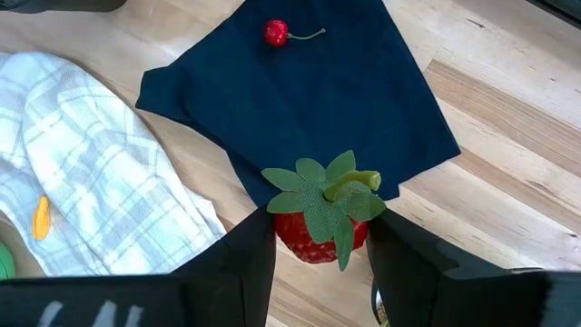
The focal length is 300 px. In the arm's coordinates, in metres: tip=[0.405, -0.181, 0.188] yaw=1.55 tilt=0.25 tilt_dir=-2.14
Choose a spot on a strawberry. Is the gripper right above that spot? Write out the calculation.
Strawberry: at (325, 205)
Spot straight below the gripper: (325, 213)
Offset right in the picture ≈ 0.002 m
Offset up in the picture ≈ 0.009 m
Picture right, in the arm's axes = (cos(yaw), sin(yaw)) = (cos(1.55), sin(1.55)) = (0.021, 1.000)
Picture up, in the arm's axes = (-sin(yaw), cos(yaw)) = (-1.000, 0.021)
Move = offset right × picture right + offset up × picture up = 0.002 × (0.021, 1.000) + 0.009 × (-1.000, 0.021) = (-0.009, 0.002) m
New position = tip + move = (0.405, -0.181) + (-0.009, 0.002) = (0.396, -0.179) m
Distance to move = √((-0.009)² + 0.002²) = 0.009 m
Lined up (within 0.02 m)? 0.009 < 0.02, so yes
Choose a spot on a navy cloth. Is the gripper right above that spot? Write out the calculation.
Navy cloth: at (321, 96)
Spot straight below the gripper: (325, 213)
Offset right in the picture ≈ -0.026 m
Offset up in the picture ≈ 0.040 m
Picture right, in the arm's axes = (cos(yaw), sin(yaw)) = (cos(1.55), sin(1.55)) = (0.021, 1.000)
Picture up, in the arm's axes = (-sin(yaw), cos(yaw)) = (-1.000, 0.021)
Move = offset right × picture right + offset up × picture up = -0.026 × (0.021, 1.000) + 0.040 × (-1.000, 0.021) = (-0.041, -0.025) m
New position = tip + move = (0.405, -0.181) + (-0.041, -0.025) = (0.364, -0.206) m
Distance to move = √((-0.041)² + (-0.025)²) = 0.048 m
Lined up (within 0.02 m)? 0.048 ≥ 0.02, so no
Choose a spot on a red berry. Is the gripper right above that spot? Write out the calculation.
Red berry: at (277, 28)
Spot straight below the gripper: (325, 213)
Offset right in the picture ≈ -0.065 m
Offset up in the picture ≈ 0.099 m
Picture right, in the arm's axes = (cos(yaw), sin(yaw)) = (cos(1.55), sin(1.55)) = (0.021, 1.000)
Picture up, in the arm's axes = (-sin(yaw), cos(yaw)) = (-1.000, 0.021)
Move = offset right × picture right + offset up × picture up = -0.065 × (0.021, 1.000) + 0.099 × (-1.000, 0.021) = (-0.100, -0.063) m
New position = tip + move = (0.405, -0.181) + (-0.100, -0.063) = (0.305, -0.244) m
Distance to move = √((-0.100)² + (-0.063)²) = 0.118 m
Lined up (within 0.02 m)? 0.118 ≥ 0.02, so no
